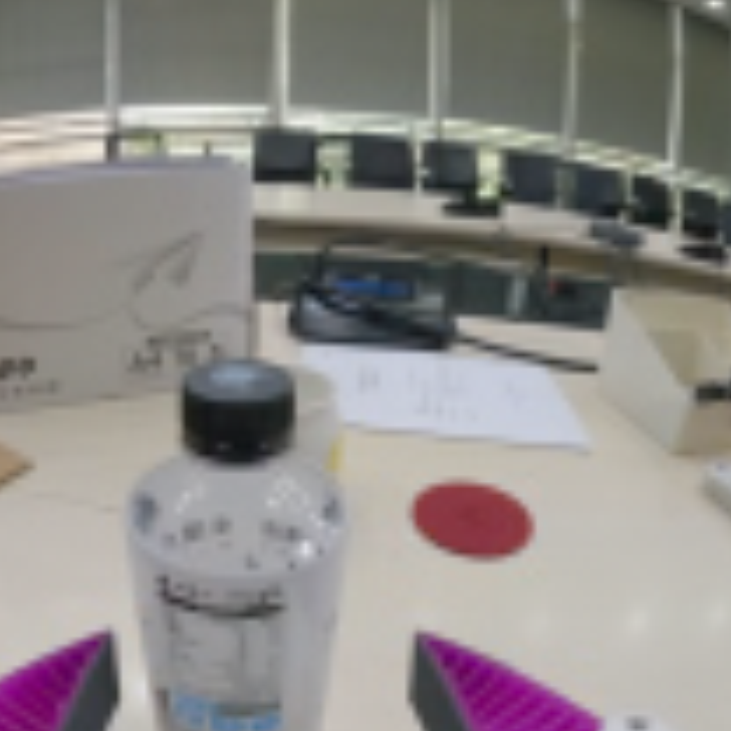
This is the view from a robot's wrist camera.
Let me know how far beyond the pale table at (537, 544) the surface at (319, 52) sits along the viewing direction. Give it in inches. 172 inches
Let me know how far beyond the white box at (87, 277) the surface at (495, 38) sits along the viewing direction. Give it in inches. 178 inches
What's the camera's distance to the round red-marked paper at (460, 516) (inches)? 17 inches
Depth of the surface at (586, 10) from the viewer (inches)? 198 inches
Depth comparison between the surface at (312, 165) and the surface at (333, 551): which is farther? the surface at (312, 165)
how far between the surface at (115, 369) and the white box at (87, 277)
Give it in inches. 4 inches
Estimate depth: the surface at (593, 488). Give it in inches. 19 inches
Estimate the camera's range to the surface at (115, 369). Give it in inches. 22 inches
